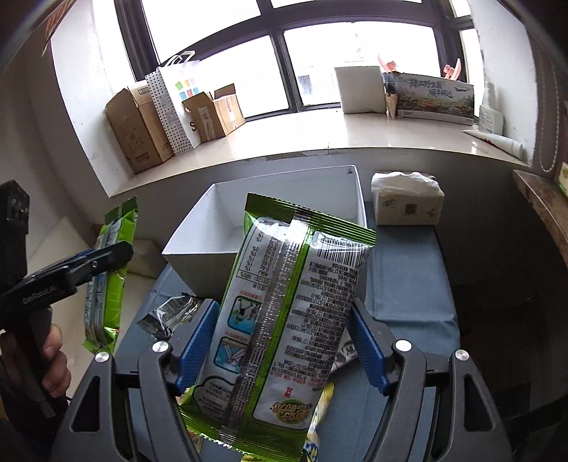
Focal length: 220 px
<question>is the white box at [199, 245] closer than 70 centimeters to the camera
Write 1 for yes and 0 for no.</question>
<answer>1</answer>
<question>is the blue-grey table at [408, 284] closer than 70 centimeters to the camera
Write 1 for yes and 0 for no.</question>
<answer>1</answer>
<question>is the windowsill at [355, 135] closer than 30 centimeters to the camera
Write 1 for yes and 0 for no.</question>
<answer>0</answer>
<question>is the spot at [338, 406] closer than 40 centimeters to the camera
Write 1 for yes and 0 for no.</question>
<answer>1</answer>
<question>is the spot at [269, 397] closer than 4.3 centimeters to the camera
Write 1 for yes and 0 for no.</question>
<answer>0</answer>
<question>is the spot at [456, 245] closer than 20 centimeters to the camera
Write 1 for yes and 0 for no.</question>
<answer>0</answer>
<question>whats closer to the camera the spot at [125, 230] or the spot at [327, 176]</question>
<answer>the spot at [125, 230]</answer>
<question>Estimate depth: the spot at [404, 329].</question>
<answer>24.5 centimeters</answer>
